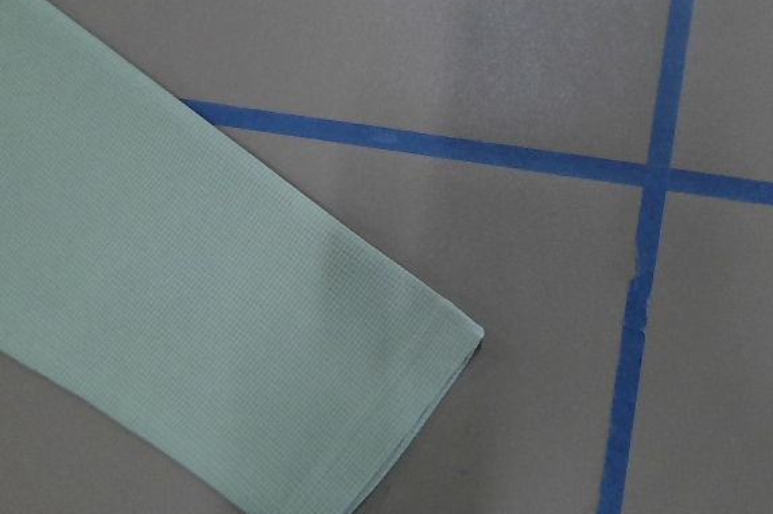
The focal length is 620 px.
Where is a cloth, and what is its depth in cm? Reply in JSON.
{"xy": [178, 287], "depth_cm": 28.0}
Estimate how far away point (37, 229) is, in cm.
28.6
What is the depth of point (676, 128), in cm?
27.2
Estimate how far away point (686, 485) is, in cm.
26.2
